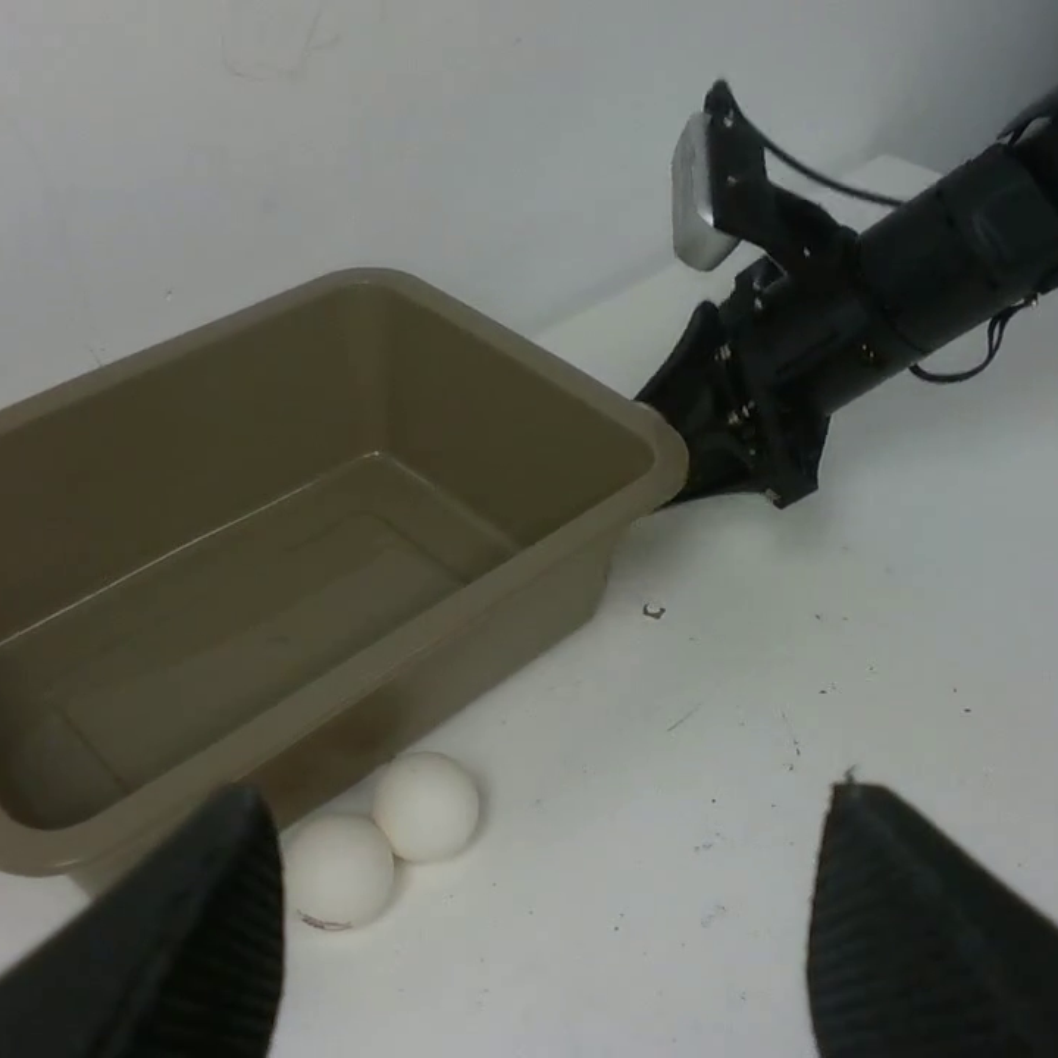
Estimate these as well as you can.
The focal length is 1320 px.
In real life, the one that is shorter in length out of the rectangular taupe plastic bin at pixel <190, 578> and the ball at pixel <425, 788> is the ball.
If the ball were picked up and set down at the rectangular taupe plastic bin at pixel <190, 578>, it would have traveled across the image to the left.
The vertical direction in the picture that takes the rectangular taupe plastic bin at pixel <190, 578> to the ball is down.
